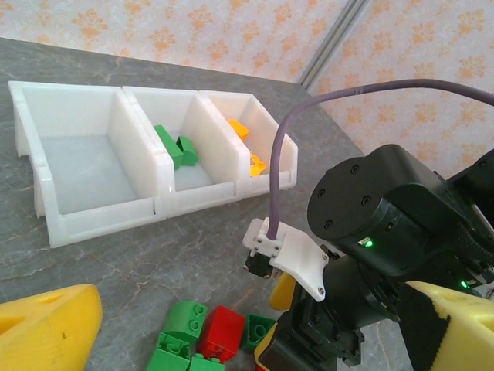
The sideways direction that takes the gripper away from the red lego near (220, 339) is right.
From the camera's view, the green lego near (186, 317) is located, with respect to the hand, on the left.
